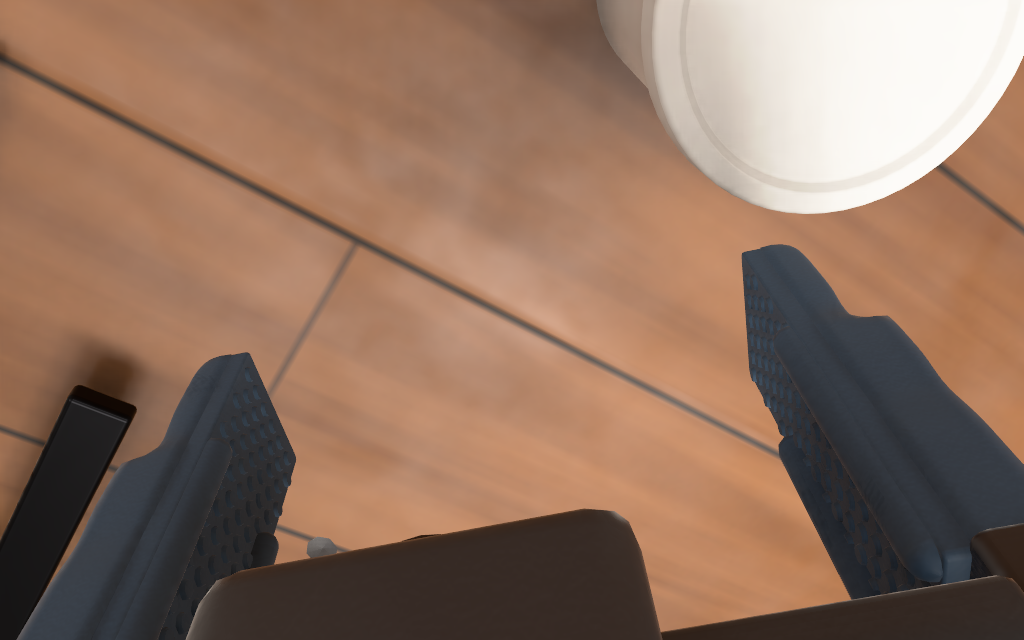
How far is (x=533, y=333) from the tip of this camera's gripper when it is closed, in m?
0.12

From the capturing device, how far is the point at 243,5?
0.729 feet

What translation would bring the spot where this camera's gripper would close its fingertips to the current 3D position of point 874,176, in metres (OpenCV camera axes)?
(0.080, -0.039, 0.014)

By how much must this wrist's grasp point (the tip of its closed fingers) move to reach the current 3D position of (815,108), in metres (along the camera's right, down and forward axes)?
(0.064, -0.052, 0.006)

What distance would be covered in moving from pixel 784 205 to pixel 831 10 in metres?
0.04

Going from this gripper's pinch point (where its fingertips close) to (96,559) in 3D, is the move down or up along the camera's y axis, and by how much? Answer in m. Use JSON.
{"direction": "down", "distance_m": 0.025}

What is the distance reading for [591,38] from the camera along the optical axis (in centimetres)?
23.9

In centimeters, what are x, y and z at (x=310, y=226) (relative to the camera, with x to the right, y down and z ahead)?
(-6.4, -3.0, 25.4)

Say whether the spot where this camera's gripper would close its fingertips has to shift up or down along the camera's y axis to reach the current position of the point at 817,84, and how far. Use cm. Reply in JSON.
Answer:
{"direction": "up", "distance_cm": 5.6}

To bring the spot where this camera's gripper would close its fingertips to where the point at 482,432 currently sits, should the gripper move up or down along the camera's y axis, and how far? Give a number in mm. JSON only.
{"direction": "down", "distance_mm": 34}

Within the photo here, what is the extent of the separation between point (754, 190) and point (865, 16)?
0.04 meters

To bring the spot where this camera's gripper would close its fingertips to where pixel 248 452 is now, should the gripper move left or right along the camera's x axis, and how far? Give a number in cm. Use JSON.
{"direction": "left", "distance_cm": 4.7}

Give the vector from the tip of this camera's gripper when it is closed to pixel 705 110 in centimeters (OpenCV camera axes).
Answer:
(4.1, -5.1, 0.3)

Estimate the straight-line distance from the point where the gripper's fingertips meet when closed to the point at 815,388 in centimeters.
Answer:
6.4

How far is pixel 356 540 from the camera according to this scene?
0.31 metres

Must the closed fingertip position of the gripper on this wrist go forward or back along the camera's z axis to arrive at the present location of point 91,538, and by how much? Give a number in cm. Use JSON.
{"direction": "back", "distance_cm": 4.4}

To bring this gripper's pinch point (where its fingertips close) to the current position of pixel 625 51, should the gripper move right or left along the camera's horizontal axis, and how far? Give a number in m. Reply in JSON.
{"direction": "right", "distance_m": 0.031}

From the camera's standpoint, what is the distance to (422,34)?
232 mm

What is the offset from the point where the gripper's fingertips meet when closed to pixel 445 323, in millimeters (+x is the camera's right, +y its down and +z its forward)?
(-22, -7, 118)

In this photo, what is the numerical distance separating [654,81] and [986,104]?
0.07 m
